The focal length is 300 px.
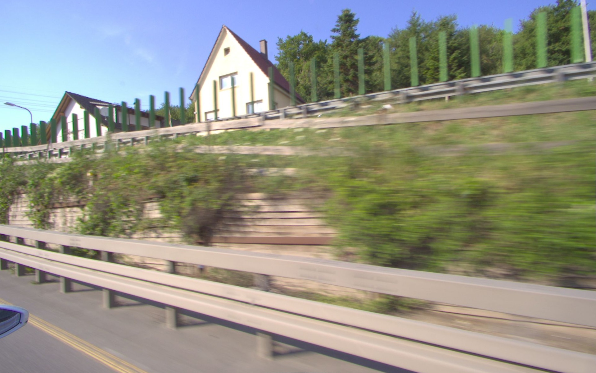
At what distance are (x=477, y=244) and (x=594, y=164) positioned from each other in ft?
4.04

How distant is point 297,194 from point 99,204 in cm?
533

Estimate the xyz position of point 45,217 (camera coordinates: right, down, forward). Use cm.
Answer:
(-720, 68, 866)

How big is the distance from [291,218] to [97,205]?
528cm

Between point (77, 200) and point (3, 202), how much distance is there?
5.14 m

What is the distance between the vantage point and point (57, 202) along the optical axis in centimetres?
820

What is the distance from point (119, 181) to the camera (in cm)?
669

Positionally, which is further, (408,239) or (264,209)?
(264,209)

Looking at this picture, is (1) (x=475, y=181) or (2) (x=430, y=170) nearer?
(1) (x=475, y=181)

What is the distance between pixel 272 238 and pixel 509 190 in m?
3.18

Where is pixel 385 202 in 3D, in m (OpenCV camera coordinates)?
(1.09, 0.12, 3.83)

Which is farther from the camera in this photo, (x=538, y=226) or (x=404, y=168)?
(x=404, y=168)

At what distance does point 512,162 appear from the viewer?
3231 millimetres

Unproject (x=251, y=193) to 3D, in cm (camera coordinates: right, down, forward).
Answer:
(-77, 1, 501)

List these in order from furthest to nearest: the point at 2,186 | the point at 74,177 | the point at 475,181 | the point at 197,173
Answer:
the point at 2,186
the point at 74,177
the point at 197,173
the point at 475,181

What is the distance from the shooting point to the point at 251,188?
478 cm

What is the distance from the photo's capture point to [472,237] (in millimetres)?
3522

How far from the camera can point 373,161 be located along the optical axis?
167 inches

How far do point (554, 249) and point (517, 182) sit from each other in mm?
766

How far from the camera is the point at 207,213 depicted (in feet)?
17.0

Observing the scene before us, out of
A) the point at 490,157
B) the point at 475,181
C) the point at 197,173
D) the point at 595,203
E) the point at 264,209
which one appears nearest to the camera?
the point at 595,203

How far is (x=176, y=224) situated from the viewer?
18.5 feet

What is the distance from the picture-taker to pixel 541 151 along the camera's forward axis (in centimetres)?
321
